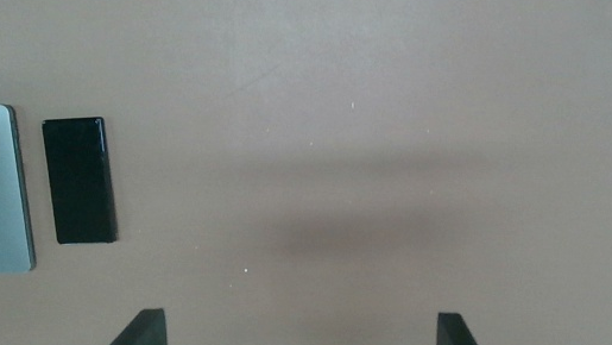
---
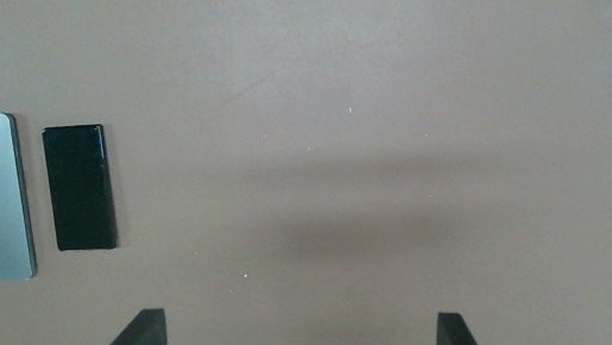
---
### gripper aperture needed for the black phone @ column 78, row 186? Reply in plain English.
Probably around 7.6 centimeters.

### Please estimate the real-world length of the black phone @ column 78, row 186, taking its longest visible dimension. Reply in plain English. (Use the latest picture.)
About 15.5 centimeters.

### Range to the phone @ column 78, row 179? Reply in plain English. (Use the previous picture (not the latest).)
55.9 centimeters from the camera.

